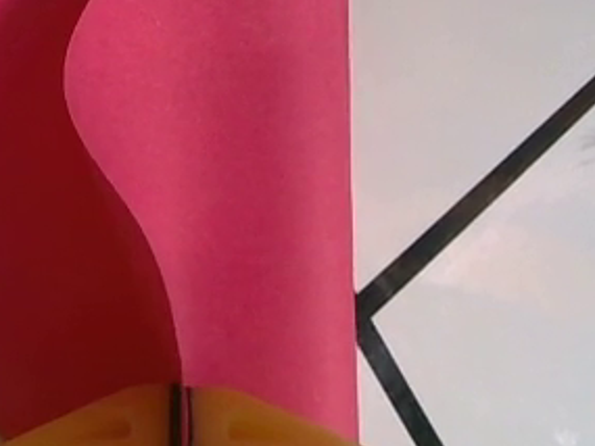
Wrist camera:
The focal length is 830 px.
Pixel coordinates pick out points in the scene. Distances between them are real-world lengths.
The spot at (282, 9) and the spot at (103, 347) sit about 2.0 in from each other.
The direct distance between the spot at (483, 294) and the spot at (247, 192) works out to 1.8 in.
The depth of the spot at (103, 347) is 3.8 in.
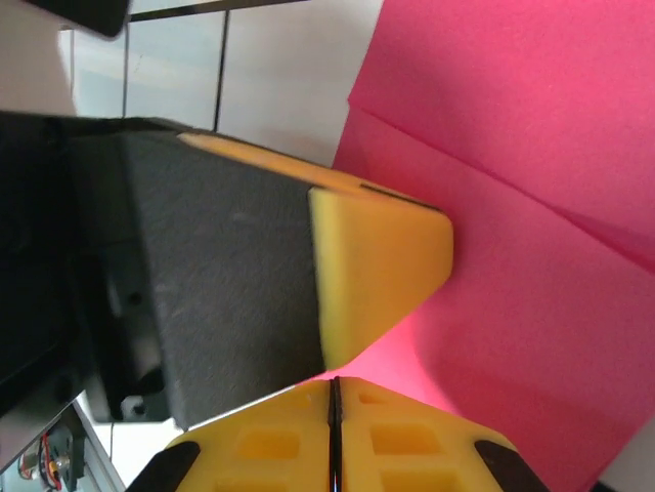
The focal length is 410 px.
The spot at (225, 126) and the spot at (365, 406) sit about 5.0 in from each other.
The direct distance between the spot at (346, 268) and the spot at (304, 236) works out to 0.4 in.
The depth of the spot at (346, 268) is 2.8 in.
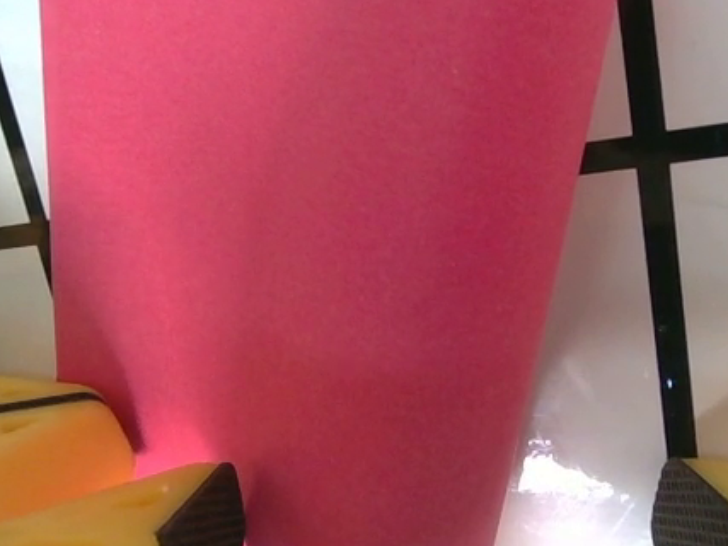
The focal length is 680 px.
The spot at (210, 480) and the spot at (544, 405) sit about 1.8 in from each other.
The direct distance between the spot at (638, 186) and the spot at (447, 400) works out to 1.5 in.
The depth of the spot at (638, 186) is 3.2 in.
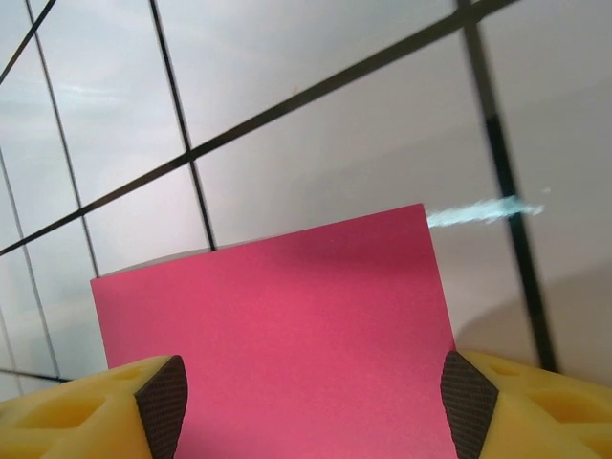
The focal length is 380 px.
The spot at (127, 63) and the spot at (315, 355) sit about 5.4 in from each other.
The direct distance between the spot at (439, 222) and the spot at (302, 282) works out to 1.8 in.
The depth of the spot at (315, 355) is 4.6 in.
